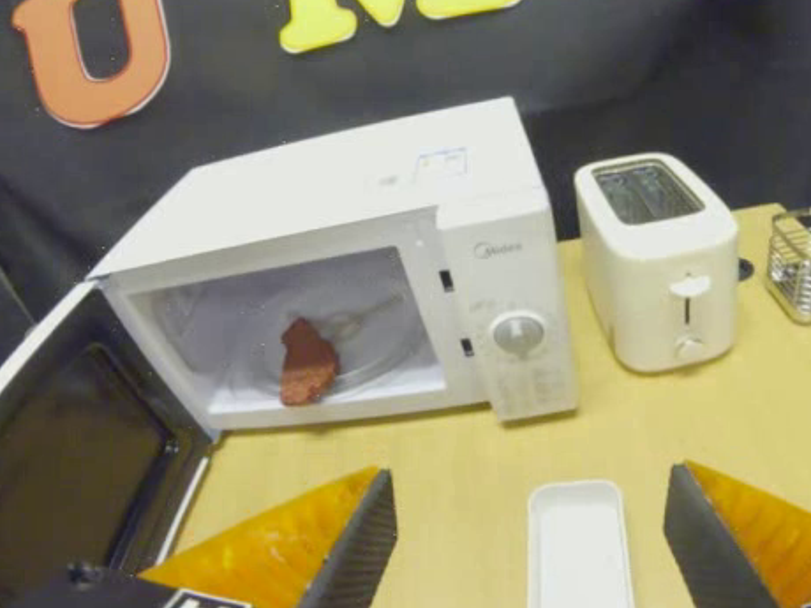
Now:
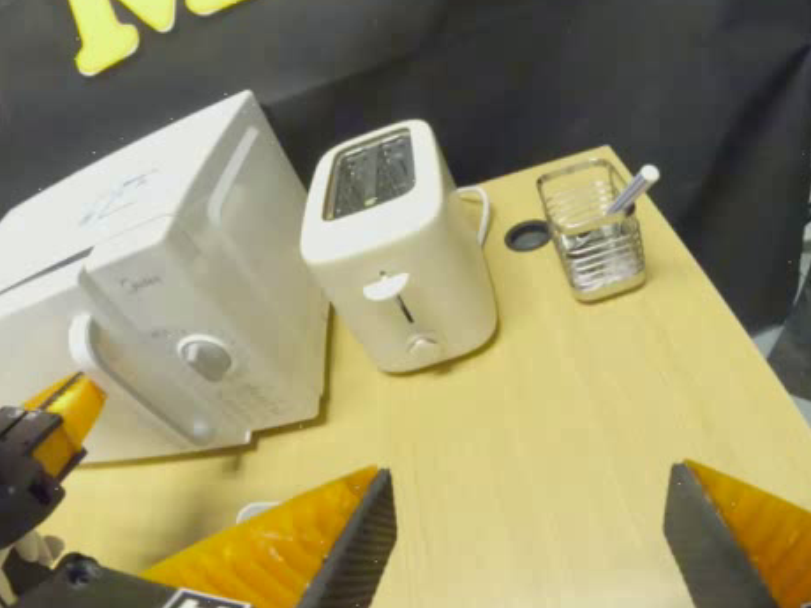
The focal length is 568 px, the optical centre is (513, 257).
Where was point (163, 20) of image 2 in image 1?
[387, 13]
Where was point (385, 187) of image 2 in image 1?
[668, 204]
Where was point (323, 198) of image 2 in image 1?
[606, 205]
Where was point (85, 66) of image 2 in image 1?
[290, 41]
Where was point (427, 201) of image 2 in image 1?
[724, 220]
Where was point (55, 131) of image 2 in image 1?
[236, 101]
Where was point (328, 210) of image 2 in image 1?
[620, 216]
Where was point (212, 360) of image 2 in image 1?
[527, 338]
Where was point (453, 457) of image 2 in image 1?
[721, 443]
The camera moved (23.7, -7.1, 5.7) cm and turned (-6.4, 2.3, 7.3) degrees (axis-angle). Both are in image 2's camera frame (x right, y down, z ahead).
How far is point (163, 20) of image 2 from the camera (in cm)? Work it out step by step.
Same point in image 1: (387, 13)
Lens distortion: too large to triangulate
Depth by eye ≈ 63.8 cm
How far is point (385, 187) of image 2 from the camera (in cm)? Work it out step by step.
Same point in image 1: (668, 204)
Lens distortion: too large to triangulate
Depth by eye ≈ 48.9 cm
